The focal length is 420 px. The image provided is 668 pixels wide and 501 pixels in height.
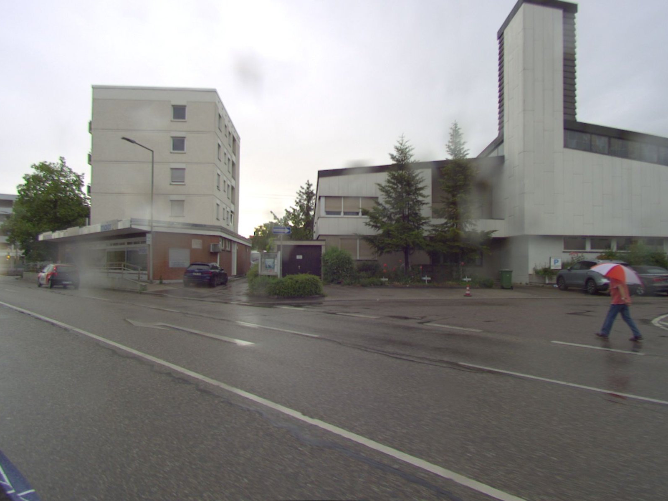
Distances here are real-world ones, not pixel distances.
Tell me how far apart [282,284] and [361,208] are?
1134 cm

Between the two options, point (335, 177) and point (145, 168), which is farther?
point (145, 168)

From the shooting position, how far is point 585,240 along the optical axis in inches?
1219

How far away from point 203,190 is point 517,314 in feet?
99.3

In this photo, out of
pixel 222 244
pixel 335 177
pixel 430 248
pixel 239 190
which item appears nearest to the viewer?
pixel 430 248

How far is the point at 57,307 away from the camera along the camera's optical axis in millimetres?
13273

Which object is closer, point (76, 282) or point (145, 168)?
point (76, 282)

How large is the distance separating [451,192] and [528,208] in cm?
520

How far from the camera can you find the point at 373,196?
2766 cm

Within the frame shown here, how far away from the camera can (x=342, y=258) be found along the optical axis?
23630 millimetres

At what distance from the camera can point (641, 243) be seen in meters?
26.7

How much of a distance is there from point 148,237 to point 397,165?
52.4ft

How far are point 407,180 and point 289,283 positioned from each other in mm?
10626

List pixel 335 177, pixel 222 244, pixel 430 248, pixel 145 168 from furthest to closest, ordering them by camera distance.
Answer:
pixel 145 168 > pixel 222 244 > pixel 335 177 > pixel 430 248

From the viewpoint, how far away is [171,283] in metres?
27.2

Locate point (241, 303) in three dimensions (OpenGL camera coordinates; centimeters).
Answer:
(-377, -207, -1679)

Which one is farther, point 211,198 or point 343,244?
point 211,198

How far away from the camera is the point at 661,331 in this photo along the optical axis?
9.97 m

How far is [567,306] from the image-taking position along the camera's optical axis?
49.4 ft

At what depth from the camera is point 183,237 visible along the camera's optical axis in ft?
91.3

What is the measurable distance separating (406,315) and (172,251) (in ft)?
64.6

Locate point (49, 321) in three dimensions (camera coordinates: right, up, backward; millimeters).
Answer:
(-6723, -1628, -9672)

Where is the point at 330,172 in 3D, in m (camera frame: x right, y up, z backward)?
(-0.19, 5.00, -27.42)
